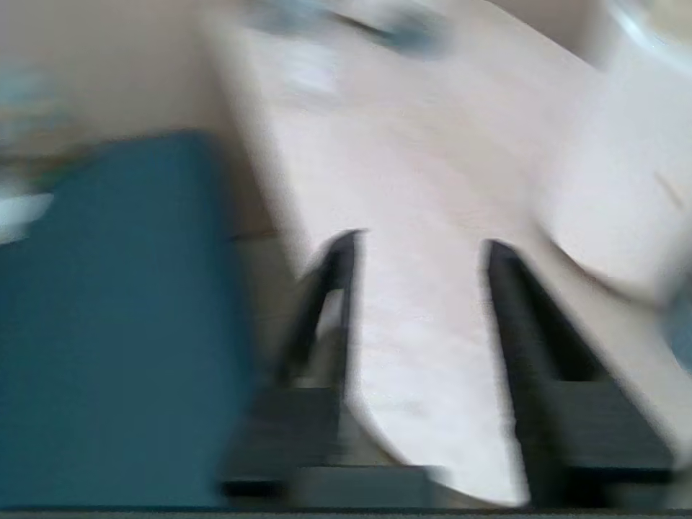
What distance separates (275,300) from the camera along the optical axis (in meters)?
1.597

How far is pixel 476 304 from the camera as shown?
1.634ft

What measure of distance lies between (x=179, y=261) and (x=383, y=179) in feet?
1.675

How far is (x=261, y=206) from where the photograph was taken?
1718 mm

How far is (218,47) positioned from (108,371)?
0.896 m

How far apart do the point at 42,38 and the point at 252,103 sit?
701 millimetres

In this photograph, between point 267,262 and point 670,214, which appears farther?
point 267,262

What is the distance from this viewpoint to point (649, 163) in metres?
0.408

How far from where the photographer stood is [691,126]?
0.370 meters

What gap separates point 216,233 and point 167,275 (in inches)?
5.78

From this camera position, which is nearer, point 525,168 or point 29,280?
point 525,168

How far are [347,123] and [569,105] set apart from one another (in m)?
0.403

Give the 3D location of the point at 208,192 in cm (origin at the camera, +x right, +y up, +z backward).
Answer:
(-32.4, 16.1, -115.5)

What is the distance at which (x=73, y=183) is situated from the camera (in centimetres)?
119.7

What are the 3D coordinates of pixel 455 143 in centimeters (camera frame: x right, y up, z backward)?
(17.6, 18.5, -74.3)

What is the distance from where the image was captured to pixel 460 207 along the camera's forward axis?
0.625 meters

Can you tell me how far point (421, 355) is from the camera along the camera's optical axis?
1.478 ft

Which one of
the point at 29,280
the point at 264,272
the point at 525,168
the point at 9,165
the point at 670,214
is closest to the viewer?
the point at 670,214

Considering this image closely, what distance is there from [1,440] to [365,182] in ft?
2.115

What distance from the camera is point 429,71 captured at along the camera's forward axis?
3.071 feet

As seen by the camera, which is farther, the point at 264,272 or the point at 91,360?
the point at 264,272

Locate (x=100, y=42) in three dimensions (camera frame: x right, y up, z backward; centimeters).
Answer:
(-60.4, 53.6, -121.7)

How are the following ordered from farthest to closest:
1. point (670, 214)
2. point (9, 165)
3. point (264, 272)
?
point (264, 272) > point (9, 165) > point (670, 214)
